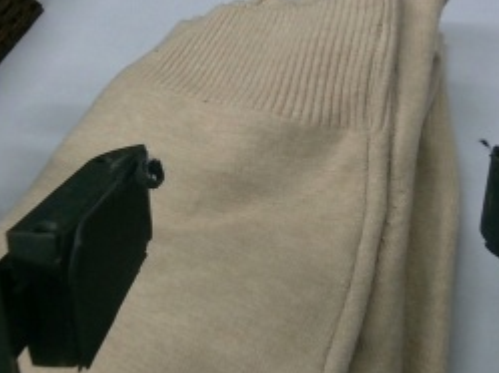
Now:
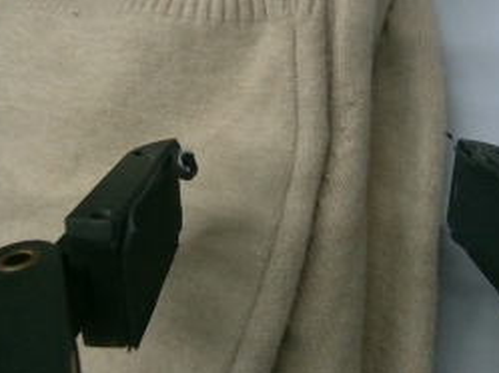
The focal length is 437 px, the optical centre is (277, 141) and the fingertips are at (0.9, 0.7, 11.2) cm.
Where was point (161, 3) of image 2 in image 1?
[277, 105]
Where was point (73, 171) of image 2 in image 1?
[193, 213]
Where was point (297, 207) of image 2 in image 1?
[366, 255]
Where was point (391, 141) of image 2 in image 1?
[418, 219]
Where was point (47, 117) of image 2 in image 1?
[179, 171]
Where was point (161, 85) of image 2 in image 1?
[269, 160]
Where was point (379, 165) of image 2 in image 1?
[413, 234]
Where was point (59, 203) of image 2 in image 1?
[184, 234]
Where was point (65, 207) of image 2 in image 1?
[191, 239]
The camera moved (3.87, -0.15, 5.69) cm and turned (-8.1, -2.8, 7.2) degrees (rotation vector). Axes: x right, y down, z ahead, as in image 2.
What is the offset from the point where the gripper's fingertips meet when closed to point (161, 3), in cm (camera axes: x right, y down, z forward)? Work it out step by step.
Match in image 1: (277, 105)
Lens distortion: small
Corrected for the turn = (277, 105) rotated by (8.1, 2.8, -7.2) degrees = (290, 41)
Shift in x = 290 - 161 = 129 px
Pixels from centre = 290 - 277 = 13 px
Depth = (focal length * move right - pixels from centre * move ahead) / shift = (437 * 3.87 - 13 * 5.69) / 129 = (1691.19 - 73.97) / 129 = 1617.22 / 129 = 12.5 cm
Right of the camera = (x - centre x) * depth / focal length = (161 - 277) * 12.5 / 437 = -3.3 cm
Down from the camera = (y - centre y) * depth / focal length = (3 - 141) * 12.5 / 437 = -3.9 cm
From the fingertips = (right, down, depth) - fingertips = (-3.3, -3.9, 12.5) - (0.9, 0.7, 11.2) = (-4.2, -4.6, 1.3) cm
Is that point where the fingertips would close? no
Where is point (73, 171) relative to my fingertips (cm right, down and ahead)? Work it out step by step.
Match in image 1: (193, 213)
Lens distortion: small
Corrected for the turn = (193, 213) rotated by (8.1, 2.8, -7.2) degrees = (222, 159)
Shift in x = 222 - 73 = 149 px
Pixels from centre = 222 - 277 = -55 px
Depth = (focal length * move right - pixels from centre * move ahead) / shift = (437 * 3.87 - (-55) * 5.69) / 149 = (1691.19 - (-312.95)) / 149 = 2004.14 / 149 = 13.5 cm
Right of the camera = (x - centre x) * depth / focal length = (73 - 277) * 13.5 / 437 = -6.3 cm
Down from the camera = (y - centre y) * depth / focal length = (171 - 141) * 13.5 / 437 = 0.9 cm
From the fingertips = (right, down, depth) - fingertips = (-6.3, 0.9, 13.5) - (0.9, 0.7, 11.2) = (-7.2, 0.2, 2.3) cm
Is that point where the fingertips would close? no
